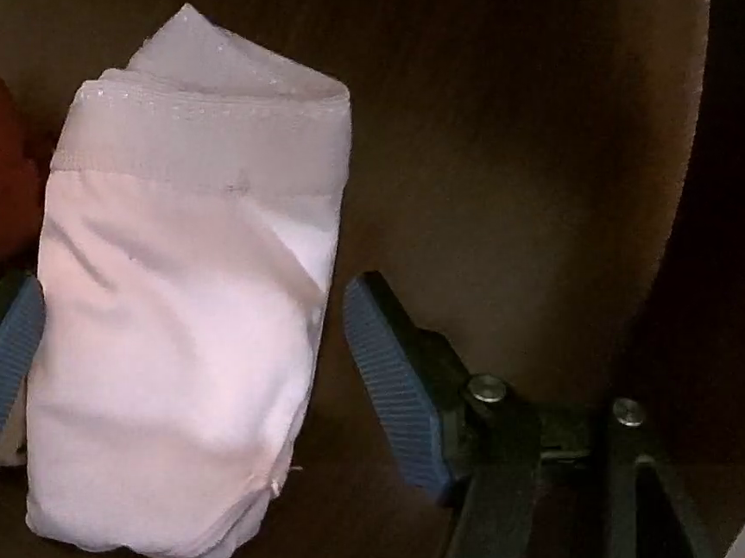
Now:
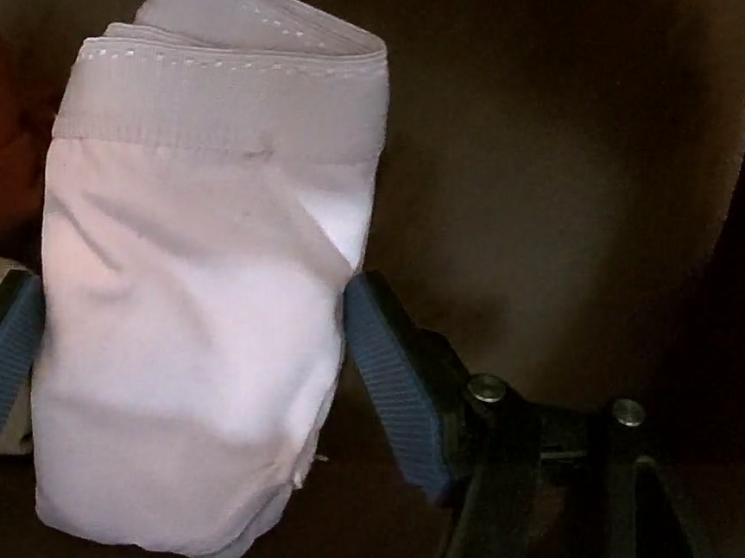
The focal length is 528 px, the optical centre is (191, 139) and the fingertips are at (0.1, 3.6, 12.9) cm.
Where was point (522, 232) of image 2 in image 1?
[476, 259]
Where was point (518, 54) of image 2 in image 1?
[472, 97]
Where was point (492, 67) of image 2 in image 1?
[447, 110]
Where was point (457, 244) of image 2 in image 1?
[417, 270]
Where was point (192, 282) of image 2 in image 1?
[179, 301]
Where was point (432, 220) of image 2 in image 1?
[392, 249]
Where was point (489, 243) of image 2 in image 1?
[447, 270]
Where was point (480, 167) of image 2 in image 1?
[437, 201]
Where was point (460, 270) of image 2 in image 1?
[420, 294]
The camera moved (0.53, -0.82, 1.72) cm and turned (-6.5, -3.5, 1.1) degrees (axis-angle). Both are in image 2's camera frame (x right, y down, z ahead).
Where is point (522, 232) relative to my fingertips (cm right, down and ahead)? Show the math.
Match in image 1: (476, 259)
Lens distortion: significant, but it mostly cancels in the depth
With the camera's turn undone = (476, 259) rotated by (6.5, 3.5, -1.1) degrees = (515, 195)
Shift in y = 195 - 232 = -37 px
Pixels from centre = 195 - 139 = 56 px
Depth = (focal length * move down - pixels from centre * move ahead) / shift = (528 * (-0.82) - 56 * 1.72) / (-37) = (-432.96 - 96.32) / (-37) = -529.28 / (-37) = 14.3 cm
Right of the camera ≈ 10.6 cm
Down from the camera ≈ 3.0 cm
From the fingertips = (right, down, depth) - fingertips = (10.6, 3.0, 14.3) - (0.1, 3.6, 12.9) = (10.5, -0.6, 1.4) cm
Would the fingertips close on that exact spot? no
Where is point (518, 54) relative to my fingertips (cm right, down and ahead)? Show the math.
Match in image 1: (472, 97)
Lens distortion: too large to triangulate
Depth by eye ≈ 14.5 cm
Right of the camera ≈ 10.5 cm
Down from the camera ≈ -2.7 cm
From the fingertips = (right, down, depth) - fingertips = (10.5, -2.7, 14.5) - (0.1, 3.6, 12.9) = (10.4, -6.3, 1.6) cm
Would the fingertips close on that exact spot? no
